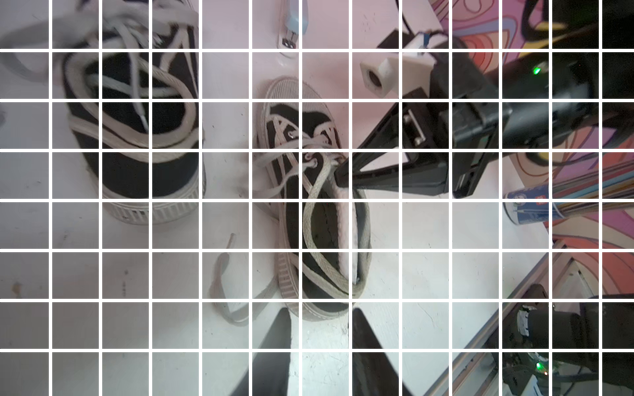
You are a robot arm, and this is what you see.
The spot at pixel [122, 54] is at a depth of 5.9 in.
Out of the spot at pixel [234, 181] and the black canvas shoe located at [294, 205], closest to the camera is the black canvas shoe located at [294, 205].
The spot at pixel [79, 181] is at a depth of 6.9 in.
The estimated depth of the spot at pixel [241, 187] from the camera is 9.0 in.
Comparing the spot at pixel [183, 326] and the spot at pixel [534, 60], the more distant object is the spot at pixel [183, 326].
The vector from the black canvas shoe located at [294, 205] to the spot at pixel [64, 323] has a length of 6.8 in.
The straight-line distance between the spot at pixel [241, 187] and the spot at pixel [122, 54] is 5.0 in.
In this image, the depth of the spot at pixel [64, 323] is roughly 5.9 in.
